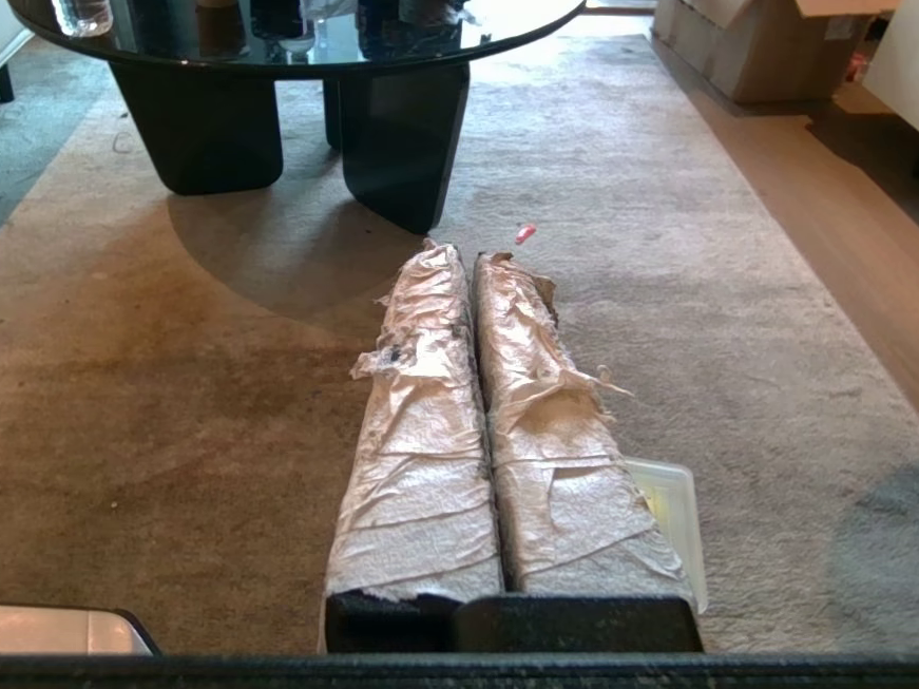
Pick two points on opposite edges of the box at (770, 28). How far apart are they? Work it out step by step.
Real size ≈ 58.1 cm
Opposite edges: (655, 16), (862, 38)
Apparent size = sqrt((862 - 655)^2 + (38 - 16)^2) = 208 px
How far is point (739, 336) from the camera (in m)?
1.123
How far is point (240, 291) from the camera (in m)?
1.176
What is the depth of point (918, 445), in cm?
96.3
